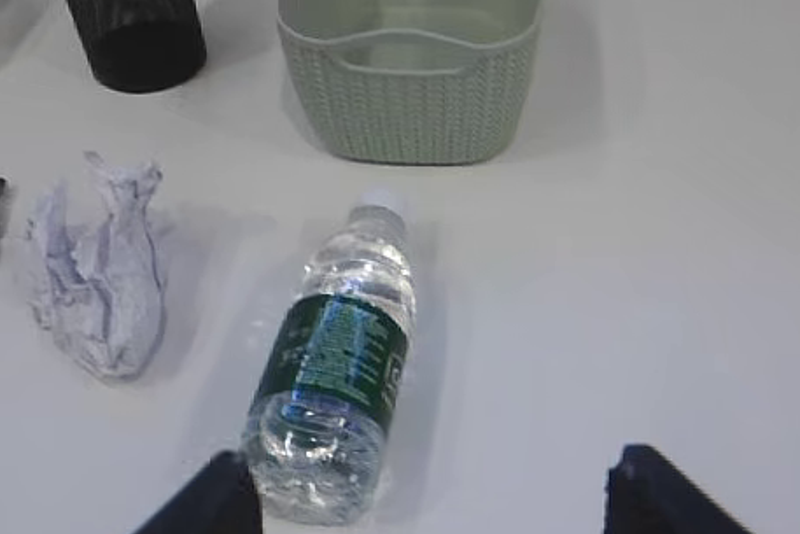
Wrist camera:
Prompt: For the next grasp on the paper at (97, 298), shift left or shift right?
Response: left

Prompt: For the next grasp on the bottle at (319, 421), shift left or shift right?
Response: left

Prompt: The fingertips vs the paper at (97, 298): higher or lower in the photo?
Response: lower

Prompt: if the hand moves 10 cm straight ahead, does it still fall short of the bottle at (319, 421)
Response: yes

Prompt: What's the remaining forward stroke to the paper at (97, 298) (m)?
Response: 0.284 m

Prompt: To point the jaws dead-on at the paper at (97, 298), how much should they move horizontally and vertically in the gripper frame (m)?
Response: 0.156 m to the left, then 0.102 m down

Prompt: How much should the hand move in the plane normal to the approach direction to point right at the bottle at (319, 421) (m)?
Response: 0.041 m to the left, then 0.116 m down

